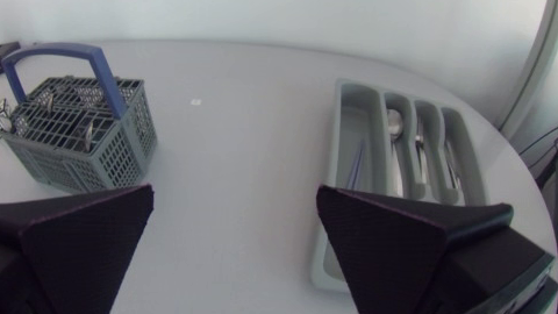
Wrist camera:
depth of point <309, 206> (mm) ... 357
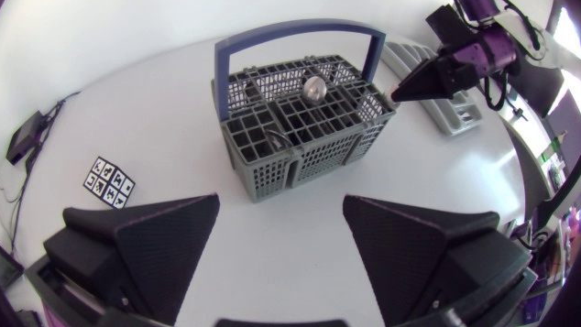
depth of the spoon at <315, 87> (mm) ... 227
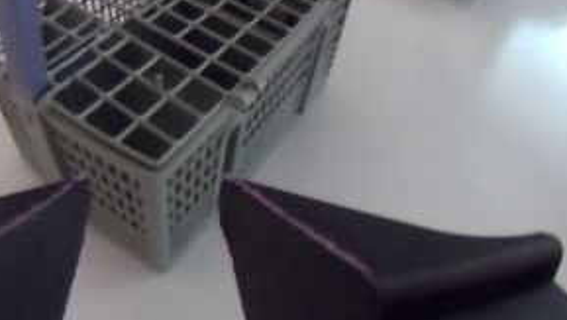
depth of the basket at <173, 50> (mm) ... 198
